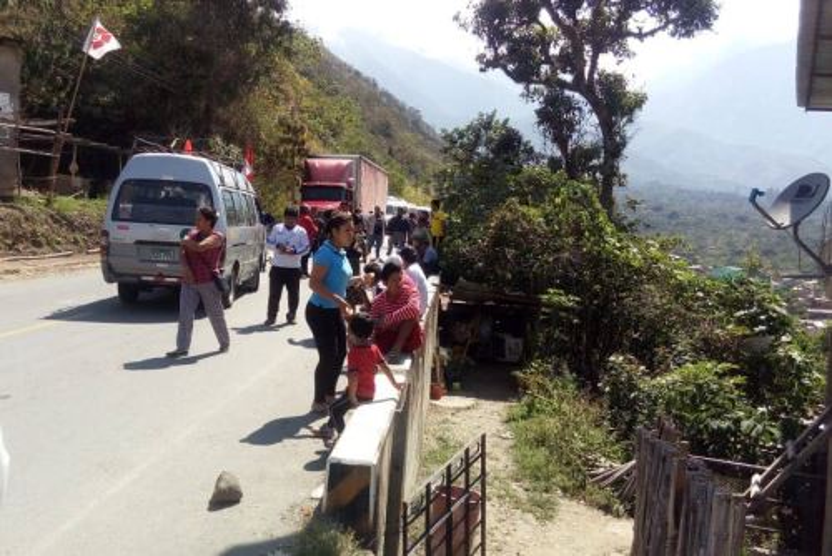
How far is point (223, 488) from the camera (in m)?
5.41
